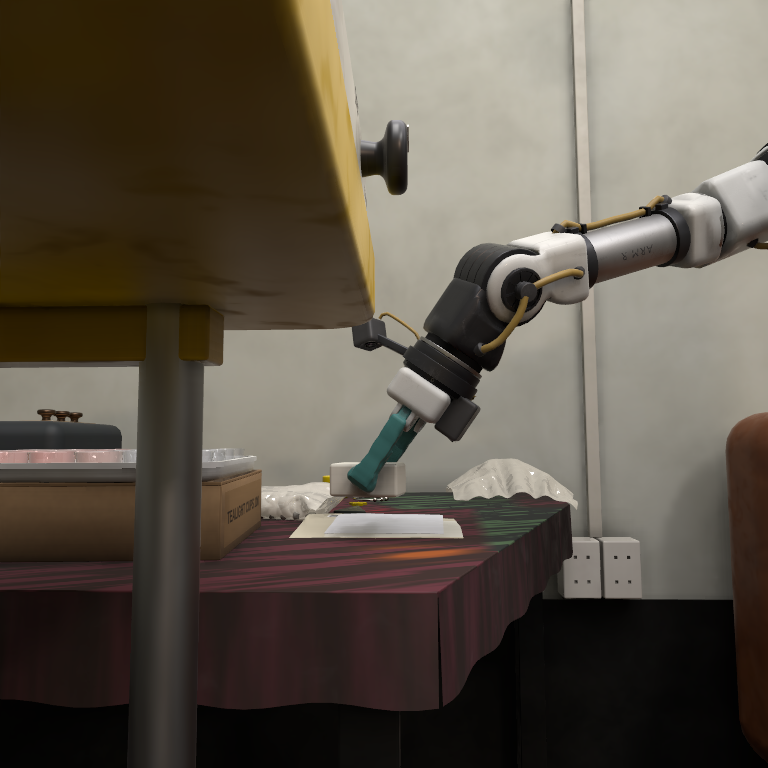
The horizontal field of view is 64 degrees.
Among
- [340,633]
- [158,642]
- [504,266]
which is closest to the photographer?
[158,642]

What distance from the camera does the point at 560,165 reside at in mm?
1015

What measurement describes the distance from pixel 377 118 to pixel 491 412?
1.729 feet

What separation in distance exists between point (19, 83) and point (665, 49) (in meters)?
1.181

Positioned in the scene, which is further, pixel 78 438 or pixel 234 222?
pixel 78 438

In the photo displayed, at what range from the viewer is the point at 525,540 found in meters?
0.549

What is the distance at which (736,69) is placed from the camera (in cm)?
101.9

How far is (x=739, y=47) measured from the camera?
102.2cm

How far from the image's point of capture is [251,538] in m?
0.531

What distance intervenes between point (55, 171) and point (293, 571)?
0.314 meters

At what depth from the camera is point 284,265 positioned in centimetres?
20.9

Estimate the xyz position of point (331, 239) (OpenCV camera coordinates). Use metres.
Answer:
(-0.016, -0.043, 0.182)

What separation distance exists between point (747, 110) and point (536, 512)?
79.5cm

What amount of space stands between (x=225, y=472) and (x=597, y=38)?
3.226 feet

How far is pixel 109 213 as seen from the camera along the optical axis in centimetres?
16.0

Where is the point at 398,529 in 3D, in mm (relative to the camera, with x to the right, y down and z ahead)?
(13, 130, 548)

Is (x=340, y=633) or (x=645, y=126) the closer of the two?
(x=340, y=633)

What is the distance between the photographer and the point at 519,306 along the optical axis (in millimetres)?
484

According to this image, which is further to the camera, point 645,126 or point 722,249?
point 645,126

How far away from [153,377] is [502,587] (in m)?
0.321

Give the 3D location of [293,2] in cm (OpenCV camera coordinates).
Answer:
(-1.3, -5.4, 8.7)

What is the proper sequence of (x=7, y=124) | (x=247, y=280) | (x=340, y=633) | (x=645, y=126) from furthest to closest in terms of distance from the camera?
(x=645, y=126)
(x=340, y=633)
(x=247, y=280)
(x=7, y=124)

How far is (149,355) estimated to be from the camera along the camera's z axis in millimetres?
265
